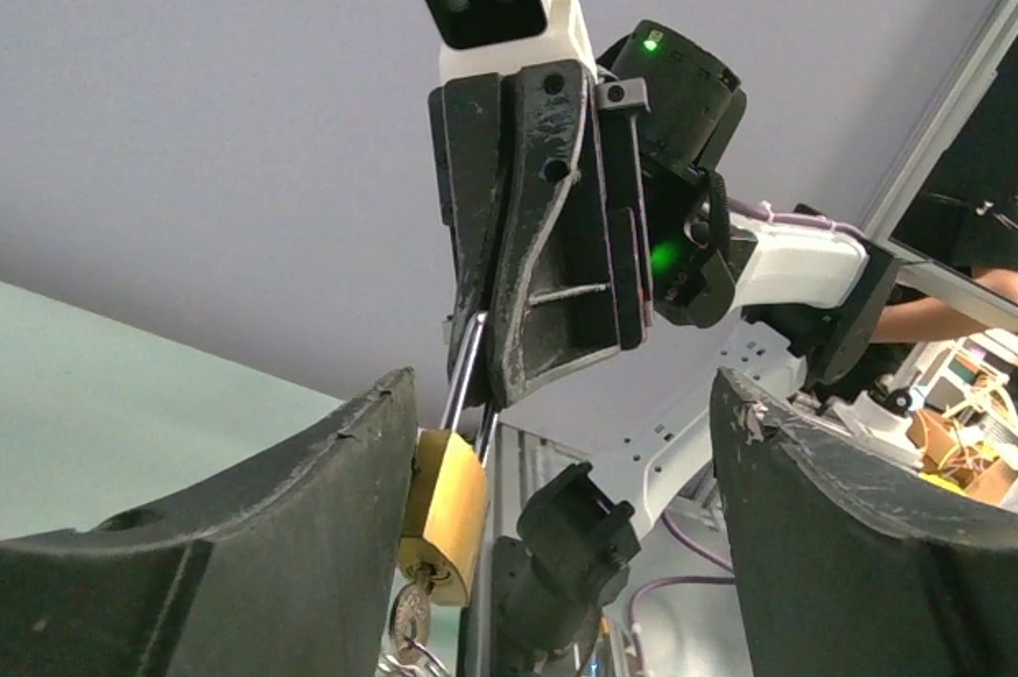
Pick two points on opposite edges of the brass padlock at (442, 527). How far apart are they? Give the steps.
Real span ≈ 3.1 cm
Edges: (431, 591), (460, 436)
Apparent span = √((460 − 431)² + (591 − 436)²) = 158 px
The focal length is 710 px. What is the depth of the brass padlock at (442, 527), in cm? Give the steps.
Distance from the camera = focal length × real span / apparent span = 710 × 3.1 / 158 = 13.9 cm
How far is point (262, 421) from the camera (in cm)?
67.7
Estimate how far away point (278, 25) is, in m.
0.677
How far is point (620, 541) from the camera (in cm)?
51.1
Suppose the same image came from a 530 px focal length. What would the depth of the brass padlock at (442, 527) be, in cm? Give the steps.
Distance from the camera = focal length × real span / apparent span = 530 × 3.1 / 158 = 10.4 cm
